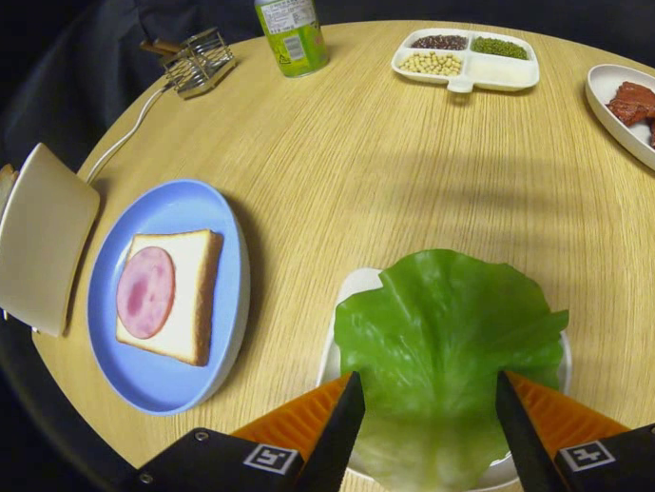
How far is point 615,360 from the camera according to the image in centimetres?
12.1

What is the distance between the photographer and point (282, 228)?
9.70 inches

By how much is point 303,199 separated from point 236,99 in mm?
246

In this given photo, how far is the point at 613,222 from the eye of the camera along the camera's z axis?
0.519ft

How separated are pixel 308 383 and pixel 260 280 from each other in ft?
0.302

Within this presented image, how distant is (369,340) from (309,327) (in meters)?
0.066

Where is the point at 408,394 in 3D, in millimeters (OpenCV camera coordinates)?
(33, 81, 129)

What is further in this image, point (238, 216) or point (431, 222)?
point (238, 216)

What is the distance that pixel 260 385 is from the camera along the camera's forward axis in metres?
0.199

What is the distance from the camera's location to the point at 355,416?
0.401 ft

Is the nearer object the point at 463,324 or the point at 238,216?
the point at 463,324

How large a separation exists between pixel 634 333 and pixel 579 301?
0.175 feet

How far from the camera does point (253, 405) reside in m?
0.195

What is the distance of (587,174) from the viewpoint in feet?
0.592

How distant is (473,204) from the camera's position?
8.01 inches

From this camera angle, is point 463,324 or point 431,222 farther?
point 431,222

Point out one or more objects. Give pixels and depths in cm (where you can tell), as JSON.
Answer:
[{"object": "white tray", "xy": [353, 284], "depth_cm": 20.1}, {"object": "white cord", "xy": [125, 138]}, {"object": "blue plate", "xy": [141, 381]}, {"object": "small metal rack", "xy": [198, 61]}, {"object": "green bottle", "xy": [291, 23]}, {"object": "cream toaster", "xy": [42, 237]}]

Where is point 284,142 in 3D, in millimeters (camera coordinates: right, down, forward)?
(-48, -115, 295)
